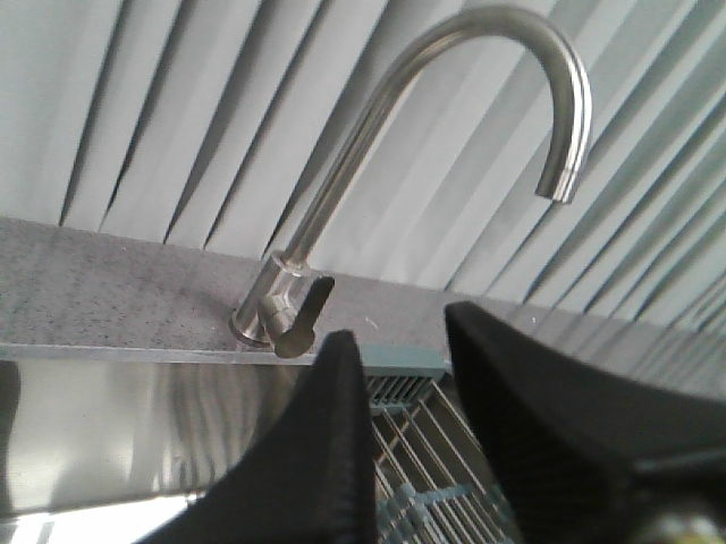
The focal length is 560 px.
Input: How far would I have to move to get from point 143,28 to the rack at 420,455 in a straight line?
A) 129 millimetres
B) 267 millimetres
C) 555 millimetres
D) 1153 millimetres
Output: C) 555 millimetres
Input: how far is point 556,269 from point 141,459 in real life
A) 2567 millimetres
B) 1419 millimetres
C) 434 millimetres
D) 785 millimetres
Output: D) 785 millimetres
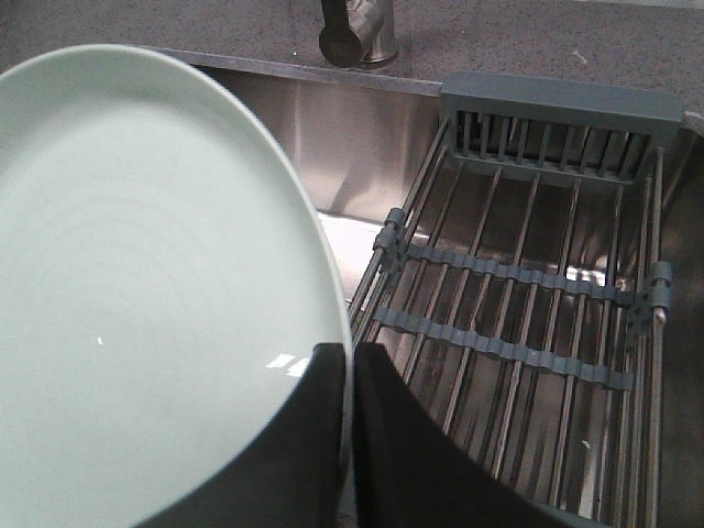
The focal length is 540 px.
Input: How far would I have to move to get from the plate at 144,309 to point 673,191 in a straight line?
A) 644 millimetres
B) 279 millimetres
C) 183 millimetres
D) 424 millimetres
Output: D) 424 millimetres
Input: how far is point 306,310 from point 92,239 in real life
A) 21 millimetres
B) 145 millimetres
C) 40 millimetres
D) 76 millimetres
Output: D) 76 millimetres
